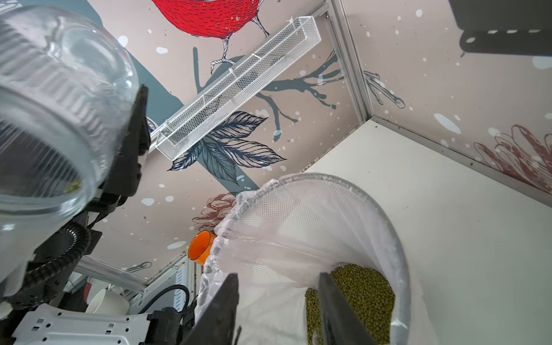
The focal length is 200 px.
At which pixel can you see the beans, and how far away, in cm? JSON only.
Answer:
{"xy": [359, 292], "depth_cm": 37.7}

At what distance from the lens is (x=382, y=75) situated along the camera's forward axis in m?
0.56

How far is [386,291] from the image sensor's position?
14.20 inches

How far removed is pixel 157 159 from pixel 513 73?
2.536 feet

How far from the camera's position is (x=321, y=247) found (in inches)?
13.81

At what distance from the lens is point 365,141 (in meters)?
0.63

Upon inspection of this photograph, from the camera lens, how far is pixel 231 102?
51.1 centimetres

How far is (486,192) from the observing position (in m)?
0.39

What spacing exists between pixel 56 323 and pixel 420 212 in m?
0.71

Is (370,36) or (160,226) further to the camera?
(160,226)

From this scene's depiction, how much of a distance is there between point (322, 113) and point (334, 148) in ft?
0.39

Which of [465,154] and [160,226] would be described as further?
[160,226]

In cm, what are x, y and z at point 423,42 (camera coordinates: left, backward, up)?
(-29.6, -39.7, 24.3)

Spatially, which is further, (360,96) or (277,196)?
(360,96)

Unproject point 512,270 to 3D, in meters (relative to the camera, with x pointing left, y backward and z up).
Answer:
(-0.366, -0.314, -0.141)

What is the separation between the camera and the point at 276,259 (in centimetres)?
31.5

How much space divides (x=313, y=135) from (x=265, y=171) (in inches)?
8.30

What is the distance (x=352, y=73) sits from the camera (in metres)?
0.61
